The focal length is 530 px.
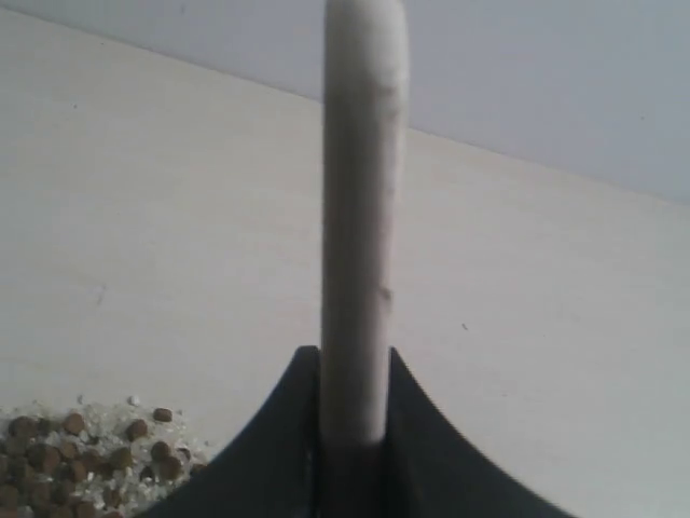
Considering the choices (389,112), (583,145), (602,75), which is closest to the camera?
(389,112)

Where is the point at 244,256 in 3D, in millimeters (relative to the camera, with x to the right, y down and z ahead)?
(-61, 10, 324)

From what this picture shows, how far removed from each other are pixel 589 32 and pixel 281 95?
0.286m

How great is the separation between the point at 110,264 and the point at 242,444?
0.770ft

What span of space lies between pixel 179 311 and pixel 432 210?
0.235 meters

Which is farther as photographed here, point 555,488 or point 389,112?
point 555,488

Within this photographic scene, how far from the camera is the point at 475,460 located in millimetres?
75

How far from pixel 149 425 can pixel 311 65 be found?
36.4 cm

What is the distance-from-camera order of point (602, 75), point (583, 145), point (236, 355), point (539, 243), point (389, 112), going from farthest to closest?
point (583, 145), point (602, 75), point (539, 243), point (236, 355), point (389, 112)

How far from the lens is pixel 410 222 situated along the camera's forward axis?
0.414 m

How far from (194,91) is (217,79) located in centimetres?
3.8

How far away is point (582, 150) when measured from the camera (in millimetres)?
576

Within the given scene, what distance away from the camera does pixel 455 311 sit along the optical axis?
0.350 meters

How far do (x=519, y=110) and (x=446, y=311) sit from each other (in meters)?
0.281

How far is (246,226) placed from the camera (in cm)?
34.6

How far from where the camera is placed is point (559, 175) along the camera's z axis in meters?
0.580

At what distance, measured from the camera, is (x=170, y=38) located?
0.473m

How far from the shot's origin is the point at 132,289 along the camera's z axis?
0.278 meters

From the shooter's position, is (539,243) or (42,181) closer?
(42,181)

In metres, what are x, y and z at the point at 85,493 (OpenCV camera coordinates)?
(-0.093, 0.092, 0.194)

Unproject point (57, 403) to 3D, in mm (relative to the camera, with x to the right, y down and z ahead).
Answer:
(-118, 67, 221)

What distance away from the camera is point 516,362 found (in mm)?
332

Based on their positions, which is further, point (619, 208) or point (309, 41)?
point (619, 208)
